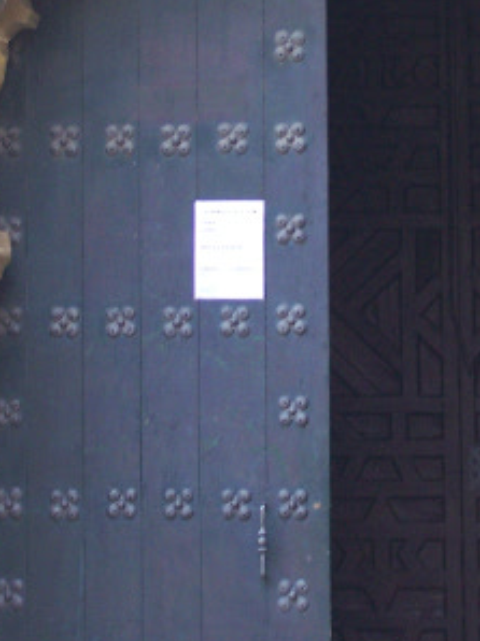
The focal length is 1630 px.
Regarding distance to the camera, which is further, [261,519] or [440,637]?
[440,637]

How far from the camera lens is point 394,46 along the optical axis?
5.96 m

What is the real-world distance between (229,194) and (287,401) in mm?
570

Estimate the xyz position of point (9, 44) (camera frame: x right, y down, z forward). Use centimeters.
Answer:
(-62, -75, 442)

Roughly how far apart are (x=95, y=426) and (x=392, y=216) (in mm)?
1941

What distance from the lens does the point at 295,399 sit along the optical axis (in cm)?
428

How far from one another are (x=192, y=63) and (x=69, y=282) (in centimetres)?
67

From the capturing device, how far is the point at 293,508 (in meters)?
4.27

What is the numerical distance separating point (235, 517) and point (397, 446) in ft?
5.64

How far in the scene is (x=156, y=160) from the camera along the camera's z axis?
14.4ft

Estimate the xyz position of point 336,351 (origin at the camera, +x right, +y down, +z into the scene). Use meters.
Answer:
(0.36, 0.11, 5.99)

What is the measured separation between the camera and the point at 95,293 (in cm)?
438

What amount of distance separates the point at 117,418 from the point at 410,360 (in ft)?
6.00

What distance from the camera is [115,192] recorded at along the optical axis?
439cm

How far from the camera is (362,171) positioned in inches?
234

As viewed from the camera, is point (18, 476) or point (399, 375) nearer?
point (18, 476)

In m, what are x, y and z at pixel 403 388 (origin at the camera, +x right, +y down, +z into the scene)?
(0.59, 0.25, 5.91)

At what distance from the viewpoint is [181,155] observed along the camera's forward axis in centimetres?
437

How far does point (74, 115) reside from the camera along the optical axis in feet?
14.5

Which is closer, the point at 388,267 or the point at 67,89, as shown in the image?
the point at 67,89

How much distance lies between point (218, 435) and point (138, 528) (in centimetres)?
32
